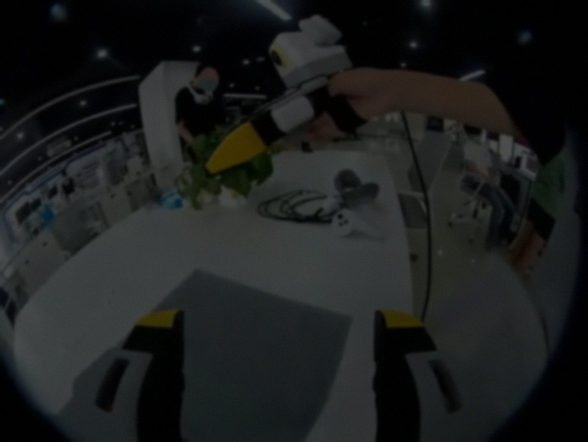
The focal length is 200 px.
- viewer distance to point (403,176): 123.1 centimeters
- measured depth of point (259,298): 32.4 centimeters
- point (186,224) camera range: 59.8 centimeters
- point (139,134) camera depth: 423.6 centimeters
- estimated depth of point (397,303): 27.3 centimeters
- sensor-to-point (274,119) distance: 13.4 centimeters
